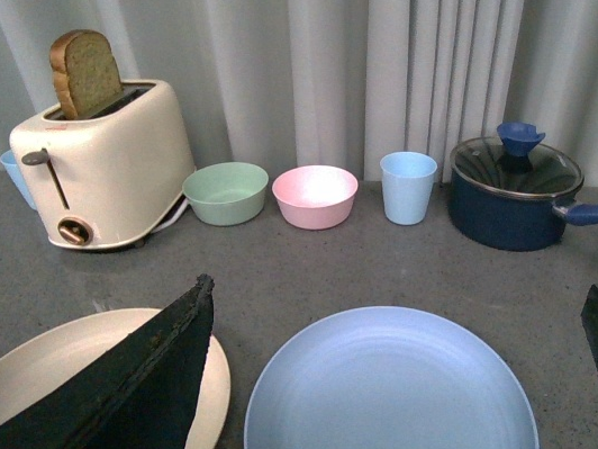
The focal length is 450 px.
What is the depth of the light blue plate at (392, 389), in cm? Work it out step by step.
Actual span ≈ 21.7 cm
Opposite edges: (256, 383), (519, 383)
Span in pixels = 519 - 256 = 263 px
Depth = focal length · actual span / span in pixels = 450 · 21.7 / 263 = 37.1 cm
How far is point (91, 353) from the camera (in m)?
0.405
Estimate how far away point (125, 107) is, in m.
0.530
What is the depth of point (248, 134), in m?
0.693
